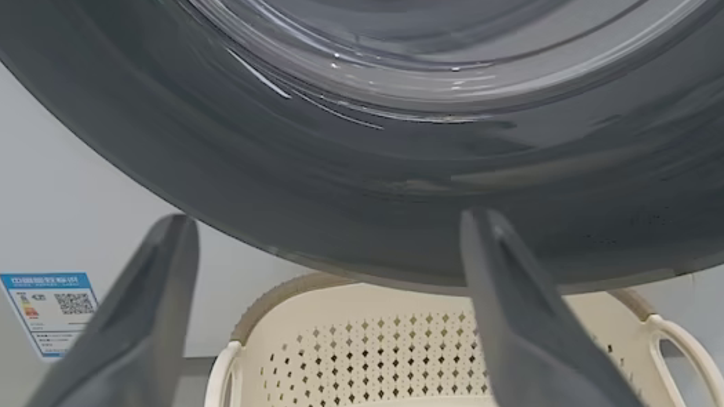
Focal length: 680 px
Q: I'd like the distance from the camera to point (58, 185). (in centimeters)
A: 40.9 centimeters.
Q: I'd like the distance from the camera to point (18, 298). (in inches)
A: 19.0 inches.
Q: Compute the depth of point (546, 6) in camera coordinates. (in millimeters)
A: 361 millimeters.
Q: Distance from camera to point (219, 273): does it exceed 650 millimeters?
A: Nope.
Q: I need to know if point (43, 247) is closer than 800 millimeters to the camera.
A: Yep.
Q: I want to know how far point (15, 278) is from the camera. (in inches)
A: 18.3 inches.
